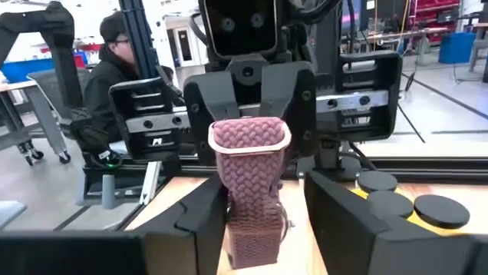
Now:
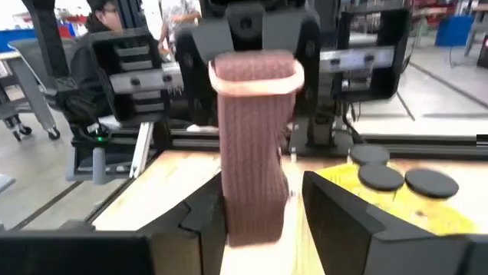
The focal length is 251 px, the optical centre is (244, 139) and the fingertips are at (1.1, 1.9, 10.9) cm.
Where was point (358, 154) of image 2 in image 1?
[366, 182]
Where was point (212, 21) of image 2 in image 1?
[217, 72]
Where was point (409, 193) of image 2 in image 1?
[419, 220]
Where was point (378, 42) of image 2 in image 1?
[373, 86]
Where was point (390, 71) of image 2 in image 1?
[386, 111]
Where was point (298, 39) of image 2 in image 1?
[295, 86]
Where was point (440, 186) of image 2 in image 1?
[450, 215]
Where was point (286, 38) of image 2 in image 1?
[283, 86]
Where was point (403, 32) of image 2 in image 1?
[396, 78]
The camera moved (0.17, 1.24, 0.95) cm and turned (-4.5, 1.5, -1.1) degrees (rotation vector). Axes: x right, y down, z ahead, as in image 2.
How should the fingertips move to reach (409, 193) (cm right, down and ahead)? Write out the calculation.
In image 1: (419, 220)
Lens distortion: small
With the camera's turn undone = (419, 220) rotated by (4.5, -1.5, 1.1) degrees = (404, 201)
Shift in y = 201 - 193 = 8 px, too small to triangulate
Depth by eye ~ 26.4 cm
Right of the camera = (x - centre x) * depth / focal length = (409 - 244) * 26.4 / 251 = 17.4 cm
Down from the camera = (y - centre y) * depth / focal length = (193 - 139) * 26.4 / 251 = 5.7 cm
Offset = (right, down, depth) - fingertips = (17.4, 5.7, 26.4) - (1.1, 1.9, 10.9) = (16.3, 3.8, 15.5) cm
Is that point where the fingertips would close? no
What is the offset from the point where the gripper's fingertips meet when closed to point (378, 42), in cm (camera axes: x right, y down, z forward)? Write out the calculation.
In image 1: (373, 86)
Lens distortion: small
With the camera's turn undone = (373, 86) rotated by (4.5, -1.5, 1.1) degrees = (368, 68)
Shift in y = 68 - 42 = 26 px
Pixels from centre = 68 - 139 = -71 px
Depth = (focal length * move down - pixels from centre * move ahead) / shift = (251 * 1.24 - (-71) * 0.95) / 26 = (311.24 - (-67.45)) / 26 = 378.69 / 26 = 14.6 cm
Right of the camera = (x - centre x) * depth / focal length = (378 - 244) * 14.6 / 251 = 7.8 cm
Down from the camera = (y - centre y) * depth / focal length = (42 - 139) * 14.6 / 251 = -5.6 cm
Offset = (right, down, depth) - fingertips = (7.8, -5.6, 14.6) - (1.1, 1.9, 10.9) = (6.7, -7.5, 3.7) cm
Is that point where the fingertips would close? no
